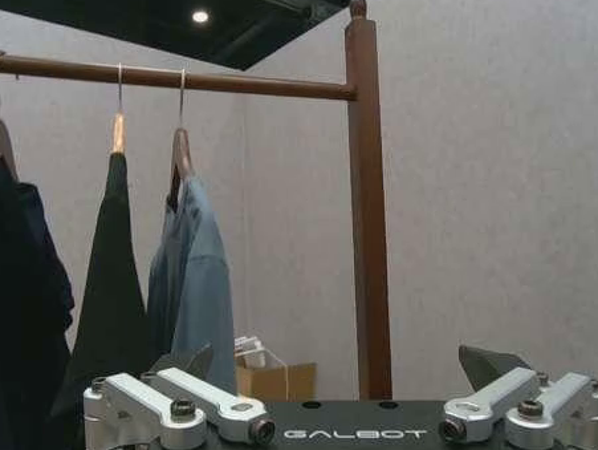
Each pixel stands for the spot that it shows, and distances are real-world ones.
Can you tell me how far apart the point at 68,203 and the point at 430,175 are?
4.868 ft

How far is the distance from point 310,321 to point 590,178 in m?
1.253

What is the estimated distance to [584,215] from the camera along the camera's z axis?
4.227ft

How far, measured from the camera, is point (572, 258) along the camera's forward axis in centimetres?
130.8

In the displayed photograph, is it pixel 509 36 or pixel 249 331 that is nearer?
pixel 509 36

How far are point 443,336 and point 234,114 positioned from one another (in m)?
1.610

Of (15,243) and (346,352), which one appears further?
(346,352)

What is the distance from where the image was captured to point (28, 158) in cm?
211.6

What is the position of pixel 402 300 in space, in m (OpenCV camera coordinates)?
(0.357, 0.261, 1.777)

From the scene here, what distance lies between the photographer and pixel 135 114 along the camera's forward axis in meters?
2.339

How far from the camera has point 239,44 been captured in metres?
5.702

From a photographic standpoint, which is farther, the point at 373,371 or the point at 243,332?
the point at 243,332

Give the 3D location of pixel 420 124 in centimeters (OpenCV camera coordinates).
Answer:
(41.1, -33.9, 174.3)

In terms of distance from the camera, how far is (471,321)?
1.549m

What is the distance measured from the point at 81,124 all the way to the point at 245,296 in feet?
3.588

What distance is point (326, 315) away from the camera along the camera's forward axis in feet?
6.915

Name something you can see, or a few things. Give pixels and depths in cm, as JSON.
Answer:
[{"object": "blue-green cloth", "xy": [196, 292], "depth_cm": 48.4}]

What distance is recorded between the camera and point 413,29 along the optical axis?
1.791 metres
